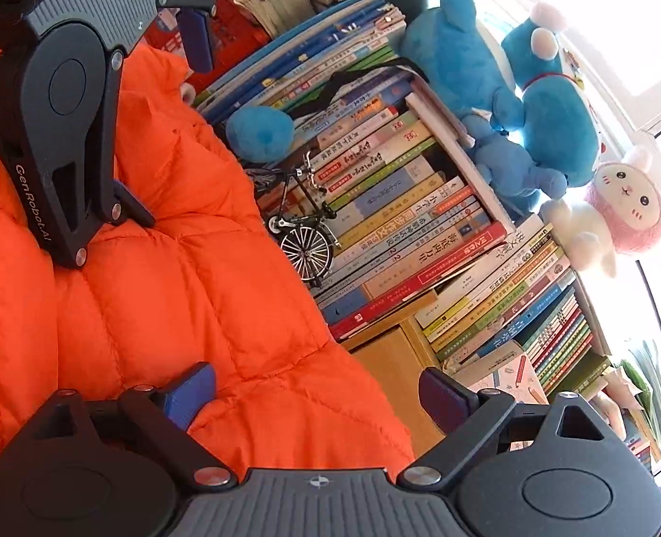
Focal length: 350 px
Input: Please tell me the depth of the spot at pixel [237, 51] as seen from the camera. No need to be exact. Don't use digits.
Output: Fifteen inches.
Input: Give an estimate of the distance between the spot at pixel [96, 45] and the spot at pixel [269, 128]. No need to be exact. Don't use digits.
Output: Eleven inches.
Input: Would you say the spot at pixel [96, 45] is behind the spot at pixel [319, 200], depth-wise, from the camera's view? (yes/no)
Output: No.
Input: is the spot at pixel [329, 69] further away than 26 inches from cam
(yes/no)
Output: No.
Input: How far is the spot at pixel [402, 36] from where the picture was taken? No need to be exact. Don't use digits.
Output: Fifteen inches.
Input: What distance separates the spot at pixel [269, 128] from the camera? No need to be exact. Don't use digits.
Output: Fourteen inches.
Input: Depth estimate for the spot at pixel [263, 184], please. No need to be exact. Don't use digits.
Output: Fifteen inches.
